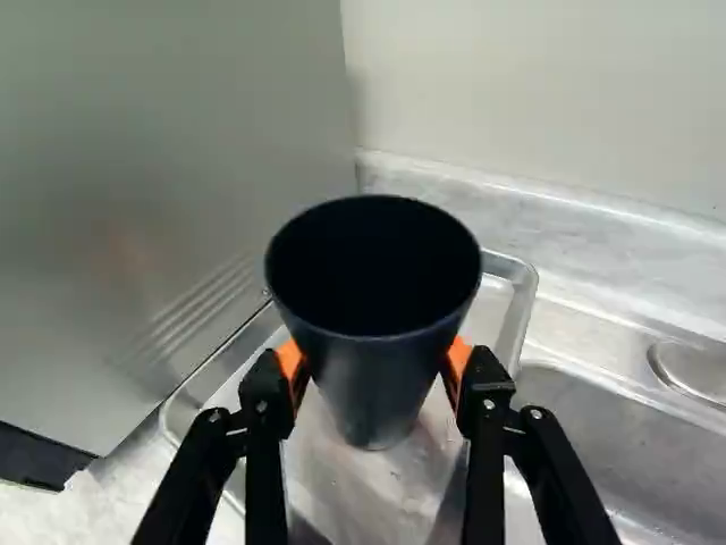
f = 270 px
Is the surface at (584,325) at less than 4 in from the camera?

no

Which of the surface at (441,19) and the surface at (187,313) is at the greater distance from the camera?

the surface at (441,19)

Please report the distance between the lens and the surface at (605,455).

9 in

What's the distance to the surface at (515,294) from the camera position?

12 in

Please tell me the depth of the surface at (151,450) as seen from the camera.

9 in

How far is the surface at (335,432) from me, looking through this camera?

9 in

